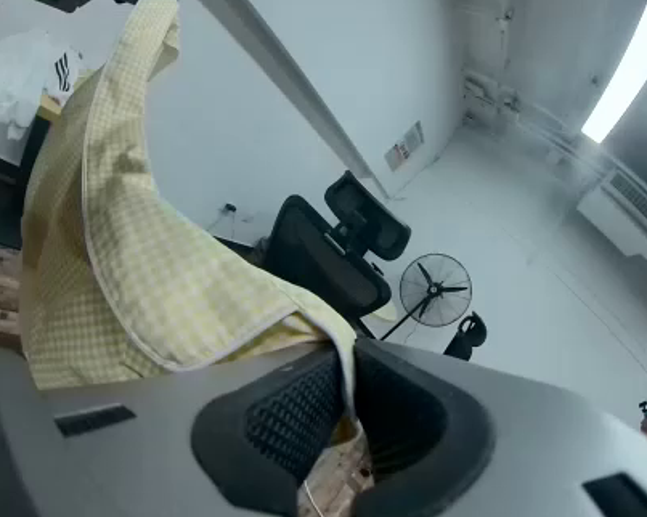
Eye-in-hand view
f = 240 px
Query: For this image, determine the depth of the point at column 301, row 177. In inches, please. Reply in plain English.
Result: The point at column 301, row 177 has a depth from the camera of 85.8 inches.
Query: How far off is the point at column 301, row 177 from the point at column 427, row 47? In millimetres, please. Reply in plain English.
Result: Measured in 3D, the distance from the point at column 427, row 47 to the point at column 301, row 177 is 1656 millimetres.
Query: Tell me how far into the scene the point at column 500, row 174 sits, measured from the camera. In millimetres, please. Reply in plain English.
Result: The estimated depth of the point at column 500, row 174 from the camera is 2577 millimetres.
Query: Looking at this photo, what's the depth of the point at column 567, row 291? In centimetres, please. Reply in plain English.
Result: The range from the camera to the point at column 567, row 291 is 207.3 centimetres.
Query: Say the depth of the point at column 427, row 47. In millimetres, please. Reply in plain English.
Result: The distance from the camera to the point at column 427, row 47 is 1503 millimetres.
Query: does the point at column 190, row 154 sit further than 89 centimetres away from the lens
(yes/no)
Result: yes
